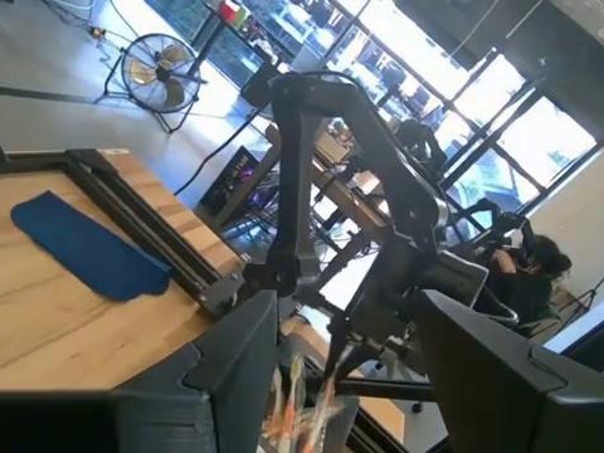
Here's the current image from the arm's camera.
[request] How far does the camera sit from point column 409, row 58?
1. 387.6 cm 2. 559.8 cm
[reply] 1
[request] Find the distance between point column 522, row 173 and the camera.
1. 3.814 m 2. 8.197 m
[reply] 1
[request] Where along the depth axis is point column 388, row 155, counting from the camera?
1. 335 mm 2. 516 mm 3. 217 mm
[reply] 2
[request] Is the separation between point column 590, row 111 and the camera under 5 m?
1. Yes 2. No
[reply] 1
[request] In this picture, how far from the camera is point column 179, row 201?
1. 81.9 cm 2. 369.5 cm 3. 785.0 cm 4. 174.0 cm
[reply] 1
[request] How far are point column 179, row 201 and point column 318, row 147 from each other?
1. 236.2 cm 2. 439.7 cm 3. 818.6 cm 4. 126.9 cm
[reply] 4
